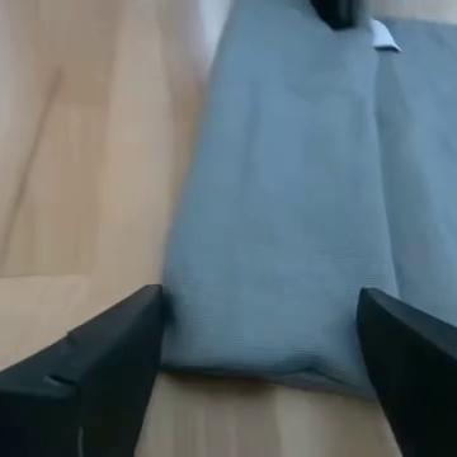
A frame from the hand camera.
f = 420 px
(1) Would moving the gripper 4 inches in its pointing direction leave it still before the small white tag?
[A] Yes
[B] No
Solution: [A]
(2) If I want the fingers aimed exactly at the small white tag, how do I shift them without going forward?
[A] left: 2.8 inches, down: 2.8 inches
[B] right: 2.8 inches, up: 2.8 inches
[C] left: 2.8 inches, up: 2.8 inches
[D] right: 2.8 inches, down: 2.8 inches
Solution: [B]
